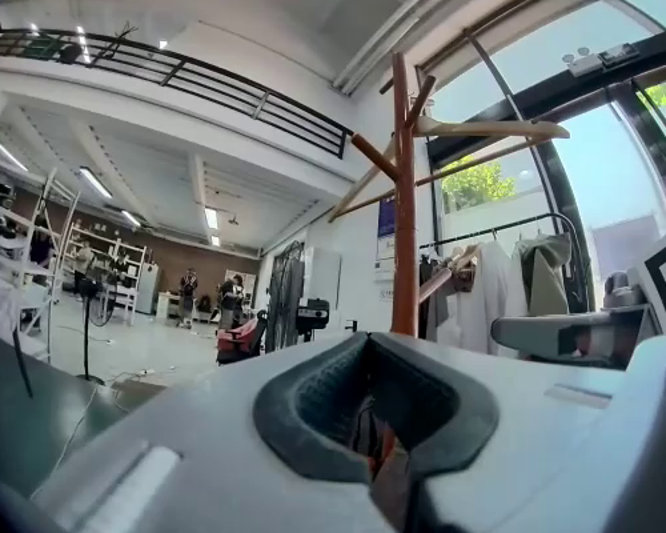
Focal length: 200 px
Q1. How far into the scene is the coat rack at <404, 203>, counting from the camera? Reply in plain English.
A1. That's 0.24 m.

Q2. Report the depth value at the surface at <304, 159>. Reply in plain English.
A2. About 2.12 m from the camera.

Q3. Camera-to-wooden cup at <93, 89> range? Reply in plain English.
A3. I can't tell, because I don't see any wooden cup.

